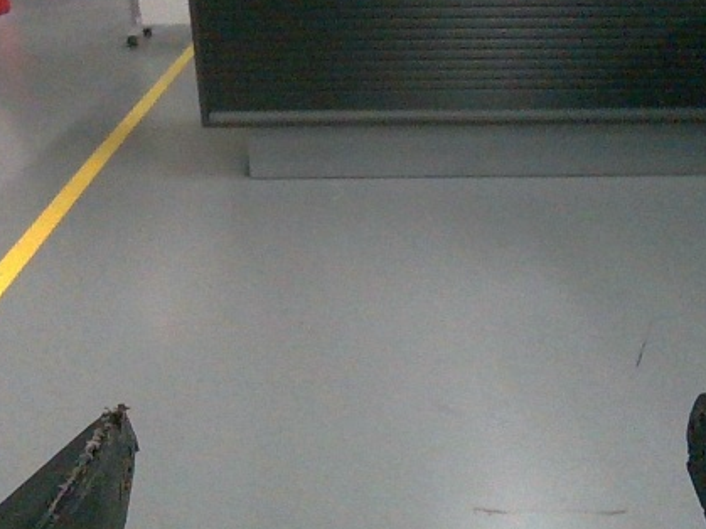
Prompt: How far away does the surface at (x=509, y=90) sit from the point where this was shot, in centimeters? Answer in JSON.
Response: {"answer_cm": 158.0}

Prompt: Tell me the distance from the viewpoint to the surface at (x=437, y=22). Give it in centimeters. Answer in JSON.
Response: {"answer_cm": 150.8}

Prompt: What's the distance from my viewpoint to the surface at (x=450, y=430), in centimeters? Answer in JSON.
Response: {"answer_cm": 90.4}

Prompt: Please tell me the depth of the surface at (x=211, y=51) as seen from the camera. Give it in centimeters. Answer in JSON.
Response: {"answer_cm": 155.0}

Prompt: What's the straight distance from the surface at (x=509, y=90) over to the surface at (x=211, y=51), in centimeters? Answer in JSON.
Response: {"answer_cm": 68.6}

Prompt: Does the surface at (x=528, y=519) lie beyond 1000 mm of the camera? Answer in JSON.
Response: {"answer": false}

